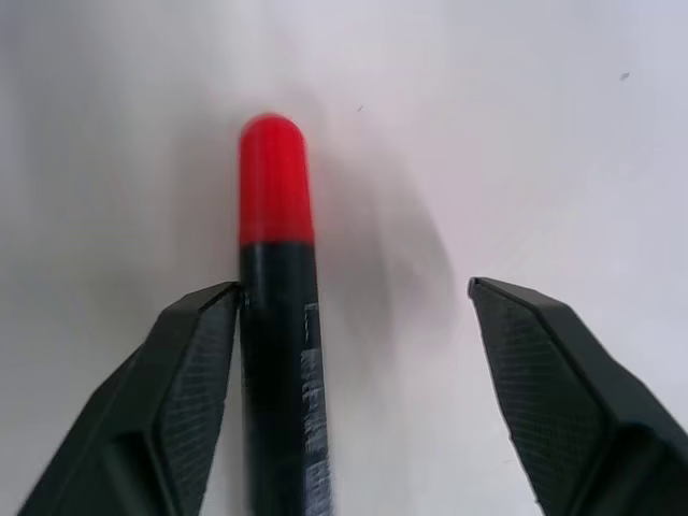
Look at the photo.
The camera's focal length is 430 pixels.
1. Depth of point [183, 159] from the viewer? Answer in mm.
around 108 mm
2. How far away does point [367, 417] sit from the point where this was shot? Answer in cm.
around 10.4 cm
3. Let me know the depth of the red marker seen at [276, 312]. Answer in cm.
around 9.1 cm
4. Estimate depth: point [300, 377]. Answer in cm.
around 9.0 cm
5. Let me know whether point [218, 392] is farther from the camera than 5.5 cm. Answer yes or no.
yes
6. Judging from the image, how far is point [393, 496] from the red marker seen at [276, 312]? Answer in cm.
around 5.4 cm
